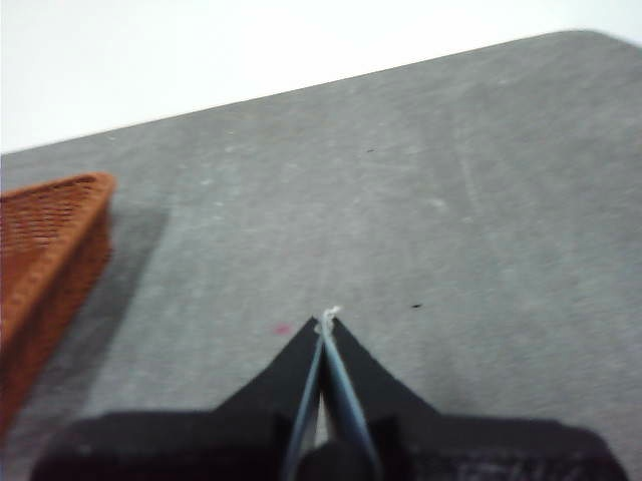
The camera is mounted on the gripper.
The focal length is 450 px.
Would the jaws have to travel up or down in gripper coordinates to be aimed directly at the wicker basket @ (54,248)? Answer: Go down.
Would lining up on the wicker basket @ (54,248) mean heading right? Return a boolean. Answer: False
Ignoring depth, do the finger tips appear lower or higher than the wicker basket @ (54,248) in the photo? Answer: The finger tips are lower in the photo.
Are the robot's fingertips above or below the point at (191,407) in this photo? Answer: The robot's fingertips appear above the point at (191,407) in the photo.
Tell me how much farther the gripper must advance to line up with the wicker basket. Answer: Looks like 17.0 centimetres.
